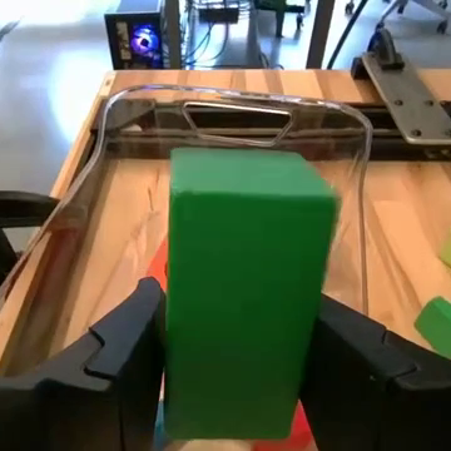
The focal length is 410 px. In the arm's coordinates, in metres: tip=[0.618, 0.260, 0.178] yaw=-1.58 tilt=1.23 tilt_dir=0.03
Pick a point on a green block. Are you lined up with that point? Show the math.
Green block: at (249, 282)
Where the gripper would land if it went straight down: (221, 300)
Gap right in the picture ≈ 0.005 m
Gap up in the picture ≈ -0.020 m (measured in the arm's xy plane; from this camera angle, the point appears above the landing spot)
Picture right, in the arm's axes = (cos(yaw), sin(yaw)) = (cos(-1.58), sin(-1.58)) = (-0.009, -1.000)
Picture up, in the arm's axes = (-sin(yaw), cos(yaw)) = (1.000, -0.009)
Move = gap right × picture right + gap up × picture up = 0.005 × (-0.009, -1.000) + (-0.020) × (1.000, -0.009) = (-0.020, -0.005) m
Target = tip + move = (0.618, 0.260) + (-0.020, -0.005) = (0.598, 0.255) m
Distance to move = √((-0.020)² + (-0.005)²) = 0.021 m
Lined up (within 0.02 m)? 0.021 ≥ 0.02, so no
